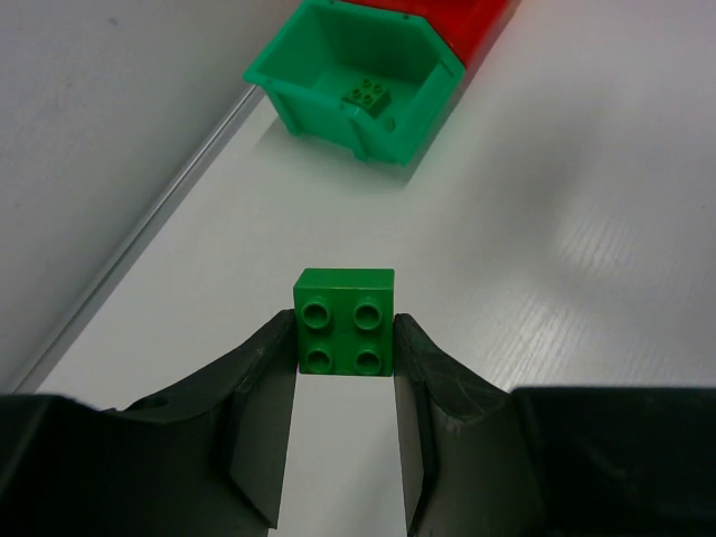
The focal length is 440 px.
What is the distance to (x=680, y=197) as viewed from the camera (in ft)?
1.143

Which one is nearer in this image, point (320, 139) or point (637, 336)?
point (637, 336)

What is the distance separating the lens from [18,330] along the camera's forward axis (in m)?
0.458

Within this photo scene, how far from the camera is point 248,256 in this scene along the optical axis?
0.438 meters

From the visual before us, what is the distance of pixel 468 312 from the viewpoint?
1.177ft

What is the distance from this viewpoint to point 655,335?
1.036 feet

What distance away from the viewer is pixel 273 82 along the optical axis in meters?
0.410

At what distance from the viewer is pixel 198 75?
20.23 inches

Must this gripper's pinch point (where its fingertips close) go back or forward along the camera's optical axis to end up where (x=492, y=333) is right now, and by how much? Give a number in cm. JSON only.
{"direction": "forward", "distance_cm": 19.8}

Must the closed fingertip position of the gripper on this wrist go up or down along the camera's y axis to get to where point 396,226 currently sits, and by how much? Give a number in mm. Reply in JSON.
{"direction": "up", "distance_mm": 60}

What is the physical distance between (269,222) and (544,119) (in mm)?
285

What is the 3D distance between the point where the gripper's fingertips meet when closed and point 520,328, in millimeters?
236

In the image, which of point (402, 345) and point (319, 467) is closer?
point (402, 345)

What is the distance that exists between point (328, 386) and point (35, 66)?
15.03 inches

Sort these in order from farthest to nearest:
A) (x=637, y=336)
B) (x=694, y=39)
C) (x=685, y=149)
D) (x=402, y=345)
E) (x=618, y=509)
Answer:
(x=694, y=39) → (x=685, y=149) → (x=637, y=336) → (x=402, y=345) → (x=618, y=509)

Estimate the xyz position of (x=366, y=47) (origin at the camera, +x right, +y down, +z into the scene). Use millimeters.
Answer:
(6, -238, 456)

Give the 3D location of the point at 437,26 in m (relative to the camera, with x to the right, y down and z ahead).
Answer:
(0.071, -0.230, 0.402)

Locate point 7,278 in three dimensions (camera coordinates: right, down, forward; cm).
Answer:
(-35.4, 0.4, 43.2)

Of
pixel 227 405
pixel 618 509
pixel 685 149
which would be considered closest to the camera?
pixel 618 509

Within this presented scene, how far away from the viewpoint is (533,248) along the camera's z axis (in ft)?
1.196

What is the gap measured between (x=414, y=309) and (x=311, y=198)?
6.30 inches

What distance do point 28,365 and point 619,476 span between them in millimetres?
593

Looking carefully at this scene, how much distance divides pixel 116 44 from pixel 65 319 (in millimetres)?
298

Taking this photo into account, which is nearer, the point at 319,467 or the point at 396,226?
the point at 319,467

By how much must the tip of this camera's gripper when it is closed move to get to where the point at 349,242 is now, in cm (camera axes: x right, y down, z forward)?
(-0.5, -4.6, 26.4)

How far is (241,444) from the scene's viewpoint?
0.078m

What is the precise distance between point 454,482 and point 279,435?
0.064 metres
